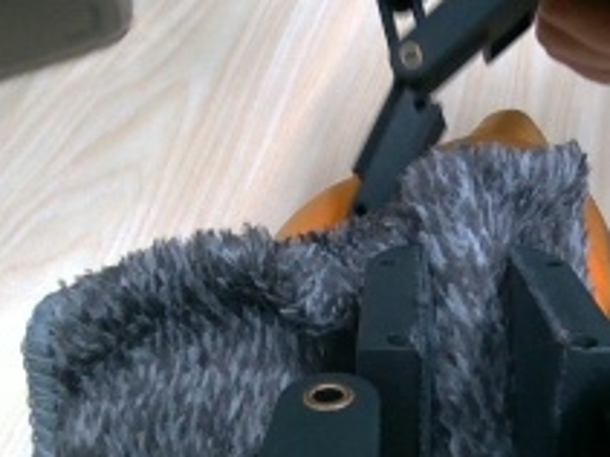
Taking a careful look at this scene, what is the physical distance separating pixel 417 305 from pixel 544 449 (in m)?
0.025

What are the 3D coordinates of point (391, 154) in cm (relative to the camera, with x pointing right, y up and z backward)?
(2.0, 1.7, -14.5)

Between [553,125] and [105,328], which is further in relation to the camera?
[553,125]

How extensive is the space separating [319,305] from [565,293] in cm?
3.6

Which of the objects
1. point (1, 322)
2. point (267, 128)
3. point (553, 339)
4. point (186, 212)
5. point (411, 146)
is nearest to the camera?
point (553, 339)

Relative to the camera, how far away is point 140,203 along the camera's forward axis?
26.8 cm

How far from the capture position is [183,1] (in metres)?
0.353

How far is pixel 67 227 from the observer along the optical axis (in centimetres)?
25.8

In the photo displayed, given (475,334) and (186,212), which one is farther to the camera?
(186,212)

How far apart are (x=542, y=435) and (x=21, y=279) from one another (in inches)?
8.33

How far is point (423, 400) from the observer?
0.078m

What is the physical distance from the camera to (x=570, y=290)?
0.084 metres

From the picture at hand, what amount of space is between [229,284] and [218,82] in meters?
0.233

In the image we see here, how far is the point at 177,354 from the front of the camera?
105 mm

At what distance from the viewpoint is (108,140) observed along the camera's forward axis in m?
0.288

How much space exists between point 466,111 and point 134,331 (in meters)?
0.251

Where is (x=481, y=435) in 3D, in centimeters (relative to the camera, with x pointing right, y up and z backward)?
(2.5, -3.0, -8.6)

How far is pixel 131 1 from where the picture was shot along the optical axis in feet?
1.061

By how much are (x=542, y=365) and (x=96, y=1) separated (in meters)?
0.282

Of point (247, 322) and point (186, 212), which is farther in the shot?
point (186, 212)

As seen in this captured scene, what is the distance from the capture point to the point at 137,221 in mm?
262

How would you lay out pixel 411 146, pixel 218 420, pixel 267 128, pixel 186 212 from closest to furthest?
pixel 218 420, pixel 411 146, pixel 186 212, pixel 267 128

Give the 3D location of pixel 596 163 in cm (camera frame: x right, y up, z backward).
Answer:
(14.8, 3.3, -30.0)
